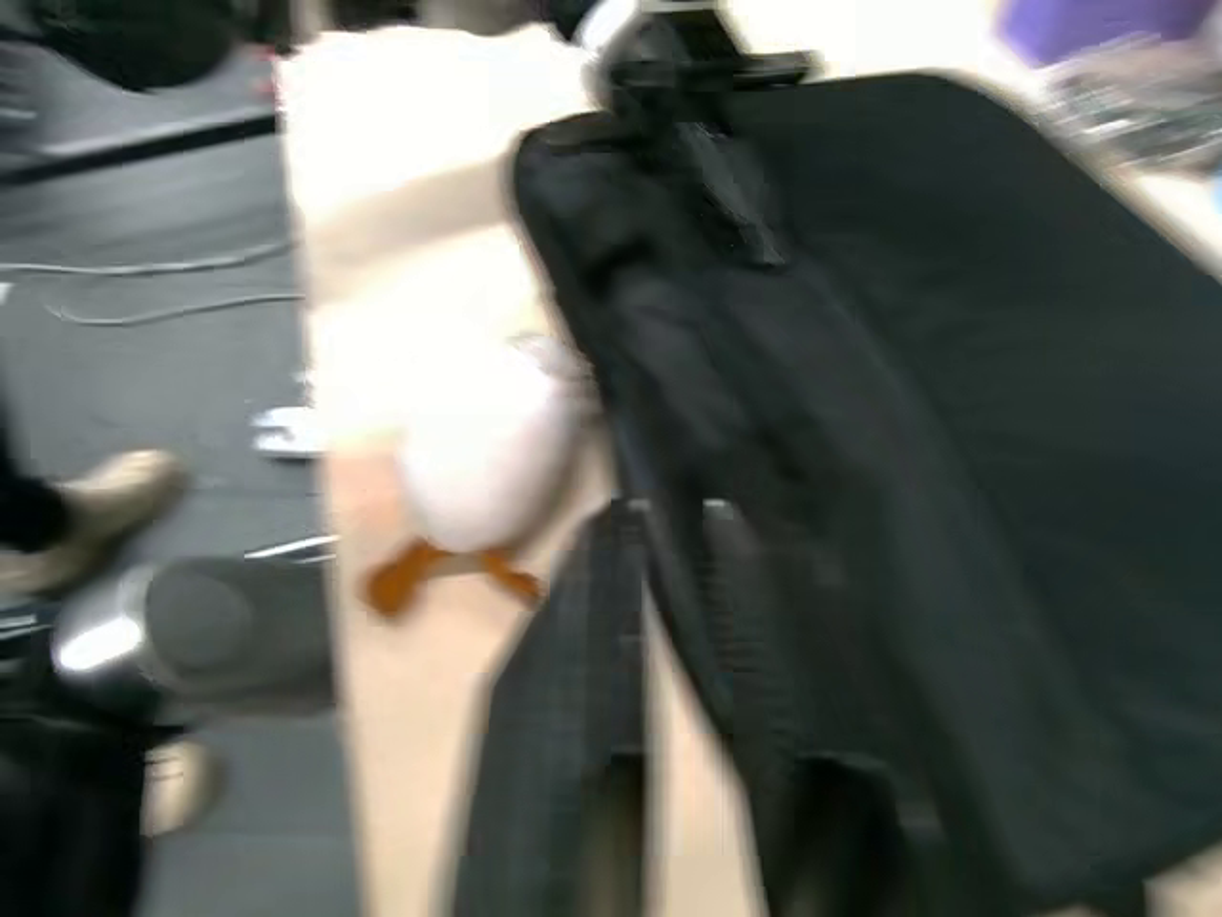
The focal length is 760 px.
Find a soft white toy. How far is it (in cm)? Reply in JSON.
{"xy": [493, 421], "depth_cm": 29.0}
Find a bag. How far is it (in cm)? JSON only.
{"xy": [909, 373], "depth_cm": 25.9}
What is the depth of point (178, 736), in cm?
39.0
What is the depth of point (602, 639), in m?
0.071
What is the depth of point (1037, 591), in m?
0.215
